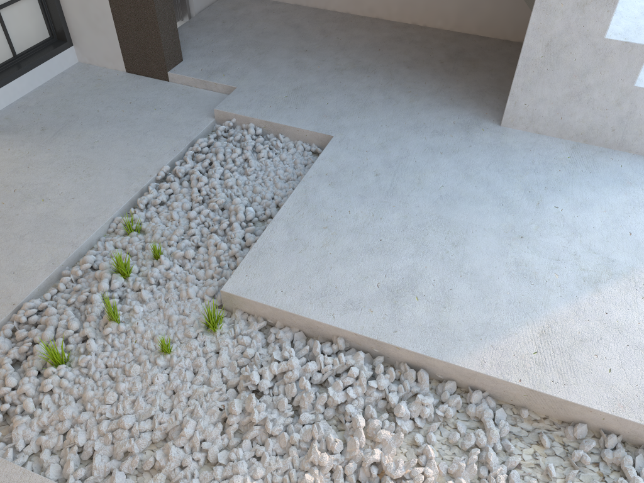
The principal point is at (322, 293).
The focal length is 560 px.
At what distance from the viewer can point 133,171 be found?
273 cm

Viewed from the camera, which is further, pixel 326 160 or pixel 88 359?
pixel 326 160

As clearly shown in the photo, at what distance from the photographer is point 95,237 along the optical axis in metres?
2.43

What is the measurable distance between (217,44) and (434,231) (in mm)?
2171

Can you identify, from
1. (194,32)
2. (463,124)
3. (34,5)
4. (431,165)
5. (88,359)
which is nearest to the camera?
(88,359)

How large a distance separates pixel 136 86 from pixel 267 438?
2.49 m

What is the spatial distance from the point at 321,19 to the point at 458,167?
6.36 ft

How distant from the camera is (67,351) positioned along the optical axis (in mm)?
1994

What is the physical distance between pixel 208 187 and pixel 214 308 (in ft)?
2.78

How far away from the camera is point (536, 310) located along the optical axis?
2059mm

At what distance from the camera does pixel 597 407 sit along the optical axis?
5.84 ft

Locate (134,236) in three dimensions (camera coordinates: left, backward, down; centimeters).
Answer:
(82, -242, -25)

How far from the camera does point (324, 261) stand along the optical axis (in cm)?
223

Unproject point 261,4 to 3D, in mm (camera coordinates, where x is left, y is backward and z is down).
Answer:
(444, -4105, -2143)

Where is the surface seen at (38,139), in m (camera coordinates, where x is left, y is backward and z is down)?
(1.49, -2.91, -0.81)

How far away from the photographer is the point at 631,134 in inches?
108

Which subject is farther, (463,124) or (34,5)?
(34,5)

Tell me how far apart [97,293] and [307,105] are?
1.60 meters

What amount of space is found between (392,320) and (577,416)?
2.25ft

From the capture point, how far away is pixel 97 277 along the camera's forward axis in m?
2.23

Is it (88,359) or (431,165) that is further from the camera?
(431,165)

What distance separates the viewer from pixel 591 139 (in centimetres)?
283

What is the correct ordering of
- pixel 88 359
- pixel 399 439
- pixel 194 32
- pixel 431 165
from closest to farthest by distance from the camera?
pixel 399 439, pixel 88 359, pixel 431 165, pixel 194 32
